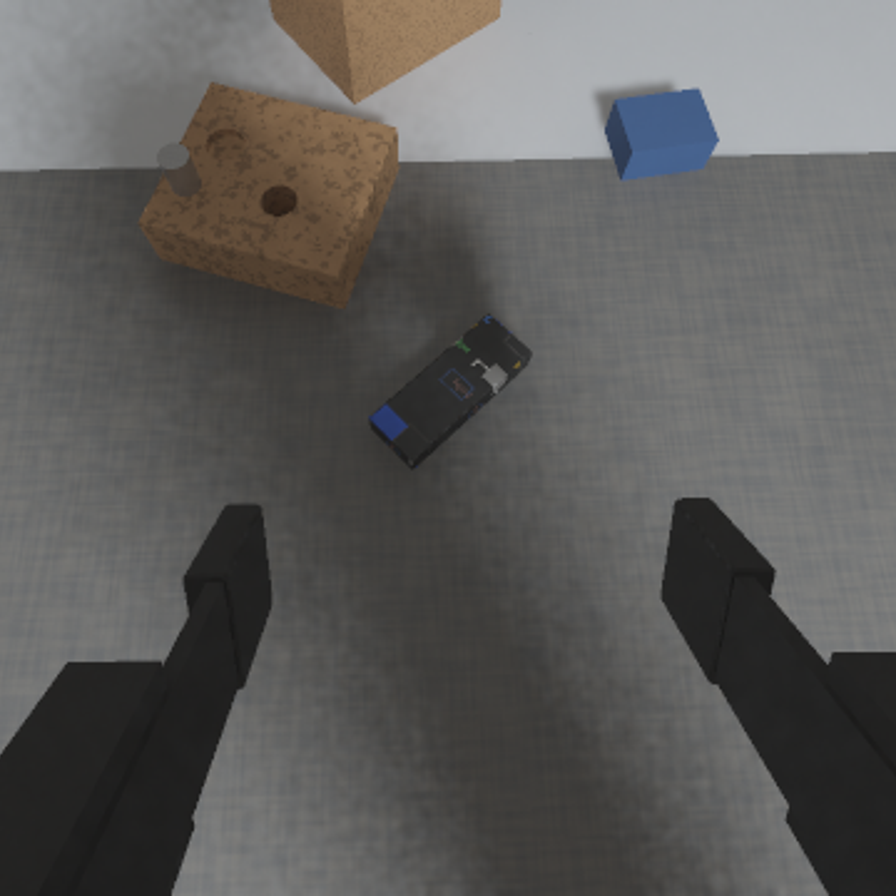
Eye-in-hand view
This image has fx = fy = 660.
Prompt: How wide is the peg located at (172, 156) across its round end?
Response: 1.3 cm

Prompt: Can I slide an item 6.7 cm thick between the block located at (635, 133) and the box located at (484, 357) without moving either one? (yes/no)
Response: yes

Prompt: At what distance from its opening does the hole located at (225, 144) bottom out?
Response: 0.4 cm

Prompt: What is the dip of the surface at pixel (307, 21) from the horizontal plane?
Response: 90°

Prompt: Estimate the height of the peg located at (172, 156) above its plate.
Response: 1.7 cm

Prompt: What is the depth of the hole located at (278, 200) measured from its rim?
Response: 1.7 cm

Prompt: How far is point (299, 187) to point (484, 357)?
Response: 11.1 cm

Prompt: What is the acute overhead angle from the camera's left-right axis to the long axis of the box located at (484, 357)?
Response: 44°

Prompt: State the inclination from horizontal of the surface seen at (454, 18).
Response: 90°

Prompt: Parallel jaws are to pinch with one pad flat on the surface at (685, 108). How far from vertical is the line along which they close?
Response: 0°

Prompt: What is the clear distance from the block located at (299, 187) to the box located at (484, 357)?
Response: 5.1 cm

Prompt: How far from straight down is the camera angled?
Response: 18°

